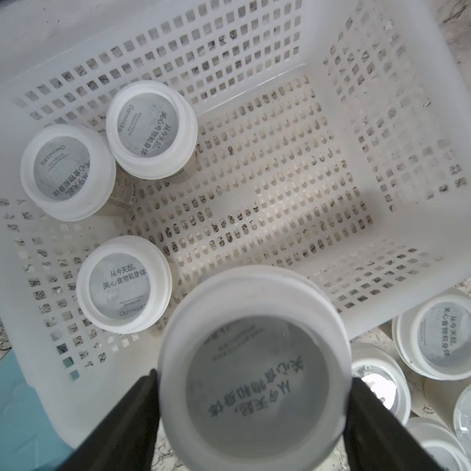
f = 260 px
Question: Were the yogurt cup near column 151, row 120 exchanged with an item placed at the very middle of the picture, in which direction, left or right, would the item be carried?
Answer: Left.

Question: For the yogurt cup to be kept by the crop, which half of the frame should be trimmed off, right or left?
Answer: Right.

